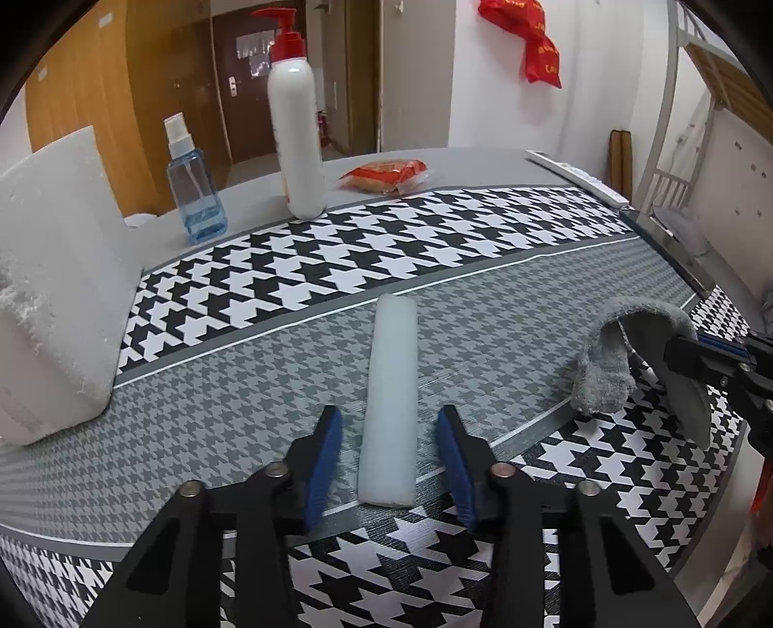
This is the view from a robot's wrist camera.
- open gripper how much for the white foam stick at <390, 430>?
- ~0.022 meters
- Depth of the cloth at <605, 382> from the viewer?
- ~0.107 meters
